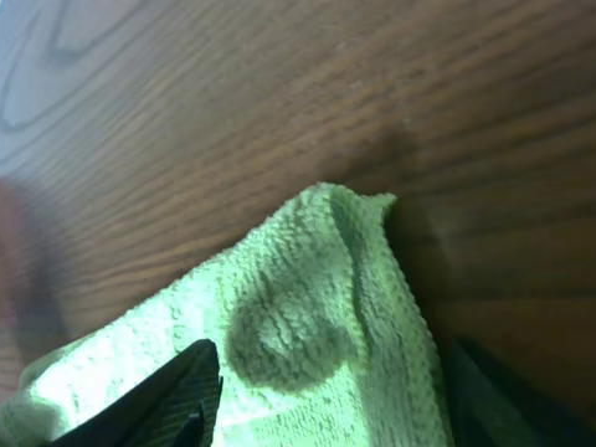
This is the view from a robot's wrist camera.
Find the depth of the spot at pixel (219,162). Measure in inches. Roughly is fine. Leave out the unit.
6

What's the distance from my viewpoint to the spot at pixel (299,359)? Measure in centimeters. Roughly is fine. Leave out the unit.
10

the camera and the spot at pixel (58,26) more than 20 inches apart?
no

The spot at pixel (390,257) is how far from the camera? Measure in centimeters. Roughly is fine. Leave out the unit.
9

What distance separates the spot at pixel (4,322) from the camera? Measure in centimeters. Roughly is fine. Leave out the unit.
33

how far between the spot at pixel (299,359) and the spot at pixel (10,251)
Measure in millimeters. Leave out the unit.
312

